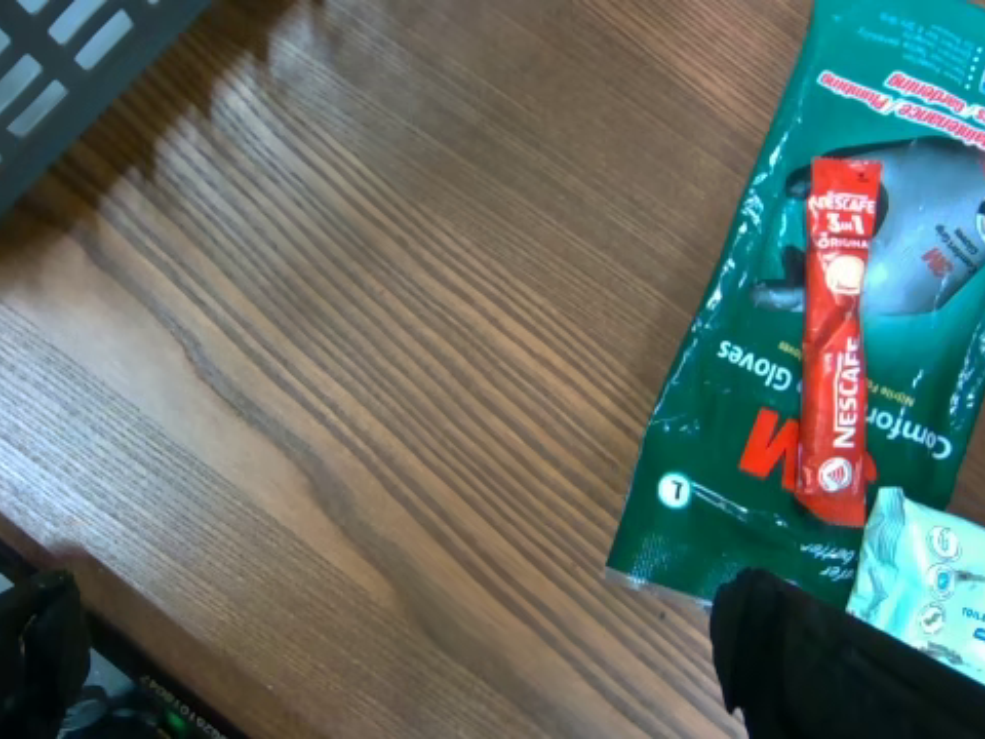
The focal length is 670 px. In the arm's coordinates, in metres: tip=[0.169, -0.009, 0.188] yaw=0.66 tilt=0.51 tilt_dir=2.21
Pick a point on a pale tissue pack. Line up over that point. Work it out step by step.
Pale tissue pack: at (957, 586)
Spot straight below the gripper: (401, 472)
Error right in the picture ≈ 0.223 m
Error up in the picture ≈ -0.040 m
Picture right, in the arm's axes = (cos(yaw), sin(yaw)) = (cos(0.66), sin(0.66)) = (0.790, 0.613)
Picture up, in the arm's axes = (-sin(yaw), cos(yaw)) = (-0.613, 0.790)
Move = error right × picture right + error up × picture up = 0.223 × (0.790, 0.613) + (-0.040) × (-0.613, 0.790) = (0.201, 0.105) m
Target = tip + move = (0.169, -0.009) + (0.201, 0.105) = (0.370, 0.096) m
Distance to move = √(0.201² + 0.105²) = 0.227 m
Lined up before moving (within 0.02 m)? 0.227 ≥ 0.02, so no
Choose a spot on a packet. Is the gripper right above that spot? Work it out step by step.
Packet: at (926, 85)
Spot straight below the gripper: (401, 472)
Error right in the picture ≈ 0.226 m
Error up in the picture ≈ 0.172 m
Picture right, in the arm's axes = (cos(yaw), sin(yaw)) = (cos(0.66), sin(0.66)) = (0.790, 0.613)
Picture up, in the arm's axes = (-sin(yaw), cos(yaw)) = (-0.613, 0.790)
Move = error right × picture right + error up × picture up = 0.226 × (0.790, 0.613) + 0.172 × (-0.613, 0.790) = (0.073, 0.274) m
Target = tip + move = (0.169, -0.009) + (0.073, 0.274) = (0.242, 0.265) m
Distance to move = √(0.073² + 0.274²) = 0.284 m
Lined up (within 0.02 m)? 0.284 ≥ 0.02, so no
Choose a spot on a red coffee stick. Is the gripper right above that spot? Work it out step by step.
Red coffee stick: at (844, 191)
Spot straight below the gripper: (401, 472)
Error right in the picture ≈ 0.188 m
Error up in the picture ≈ 0.124 m
Picture right, in the arm's axes = (cos(yaw), sin(yaw)) = (cos(0.66), sin(0.66)) = (0.790, 0.613)
Picture up, in the arm's axes = (-sin(yaw), cos(yaw)) = (-0.613, 0.790)
Move = error right × picture right + error up × picture up = 0.188 × (0.790, 0.613) + 0.124 × (-0.613, 0.790) = (0.073, 0.213) m
Target = tip + move = (0.169, -0.009) + (0.073, 0.213) = (0.242, 0.204) m
Distance to move = √(0.073² + 0.213²) = 0.225 m
Lined up (within 0.02 m)? 0.225 ≥ 0.02, so no
